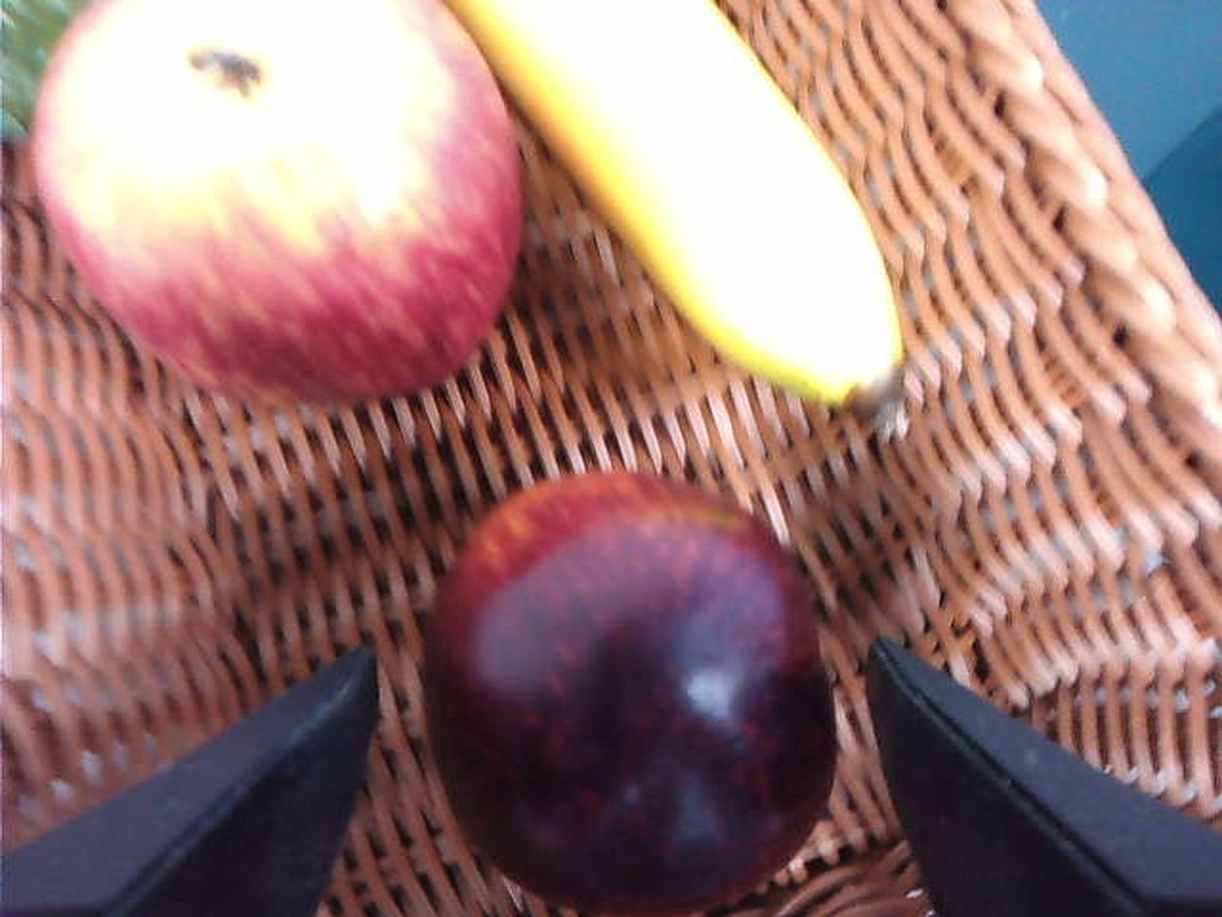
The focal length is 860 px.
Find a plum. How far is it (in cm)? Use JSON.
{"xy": [631, 690], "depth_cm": 10.6}
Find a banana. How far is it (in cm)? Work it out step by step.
Location: (707, 191)
Edge pixels: (633, 249), (801, 117)
Apparent size = √((801 − 633)² + (249 − 117)²) = 214 px
Actual size ≈ 3.6 cm
Distance = focal length × actual size ÷ apparent size = 860 × 3.6 ÷ 214 = 14.5 cm
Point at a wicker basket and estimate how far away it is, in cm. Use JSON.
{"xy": [1070, 383], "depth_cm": 13.8}
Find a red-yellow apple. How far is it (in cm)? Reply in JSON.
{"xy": [277, 182], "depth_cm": 11.4}
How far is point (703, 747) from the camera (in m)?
0.11
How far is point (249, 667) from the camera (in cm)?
16.1
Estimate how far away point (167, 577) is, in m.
0.15
